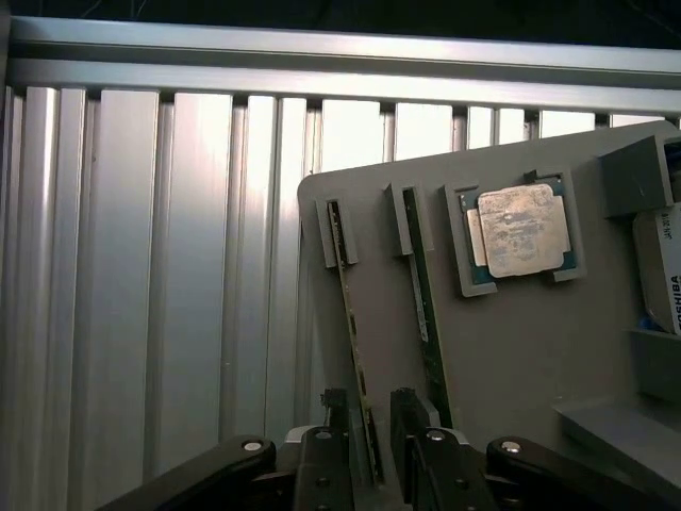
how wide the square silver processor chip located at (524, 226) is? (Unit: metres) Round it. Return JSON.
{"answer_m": 0.04}

